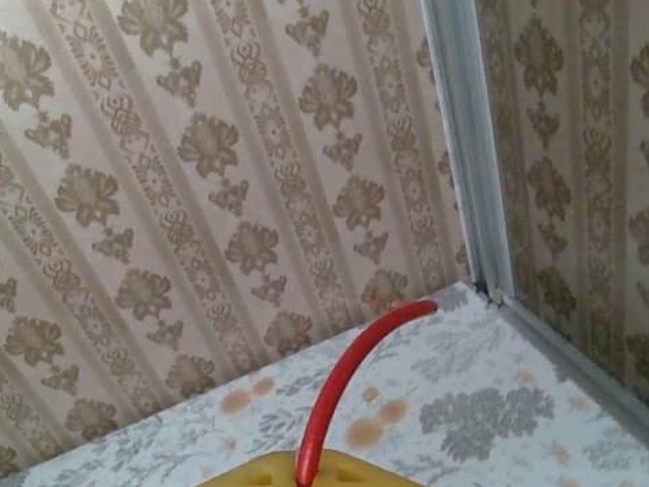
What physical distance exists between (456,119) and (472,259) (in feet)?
0.664

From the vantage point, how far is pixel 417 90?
0.623m

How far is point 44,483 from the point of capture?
0.617 m

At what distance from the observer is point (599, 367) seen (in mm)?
596

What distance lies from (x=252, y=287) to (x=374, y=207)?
18.2 centimetres

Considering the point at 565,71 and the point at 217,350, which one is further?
the point at 217,350

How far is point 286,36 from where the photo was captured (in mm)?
556

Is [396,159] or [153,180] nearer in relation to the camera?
[153,180]

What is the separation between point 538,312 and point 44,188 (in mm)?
604

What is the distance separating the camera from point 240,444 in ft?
1.929

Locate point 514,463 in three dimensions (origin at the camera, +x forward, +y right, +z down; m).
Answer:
(0.481, 0.174, 0.201)

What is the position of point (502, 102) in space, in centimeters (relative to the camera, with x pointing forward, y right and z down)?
(58.3, 18.8, -14.9)

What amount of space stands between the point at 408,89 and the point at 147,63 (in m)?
0.286

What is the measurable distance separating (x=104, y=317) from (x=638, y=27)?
22.96 inches

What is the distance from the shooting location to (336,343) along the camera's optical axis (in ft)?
2.271

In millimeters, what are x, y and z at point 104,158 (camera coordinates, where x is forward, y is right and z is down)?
(549, -231, -89)

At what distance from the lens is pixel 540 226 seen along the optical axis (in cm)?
60.5

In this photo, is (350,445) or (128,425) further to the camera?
(128,425)

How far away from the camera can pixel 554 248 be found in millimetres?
595

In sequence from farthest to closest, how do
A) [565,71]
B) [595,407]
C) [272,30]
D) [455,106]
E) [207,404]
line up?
[207,404] → [455,106] → [272,30] → [595,407] → [565,71]

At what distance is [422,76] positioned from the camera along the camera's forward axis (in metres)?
0.619

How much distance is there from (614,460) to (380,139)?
0.401m

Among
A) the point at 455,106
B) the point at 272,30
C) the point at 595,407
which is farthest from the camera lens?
the point at 455,106
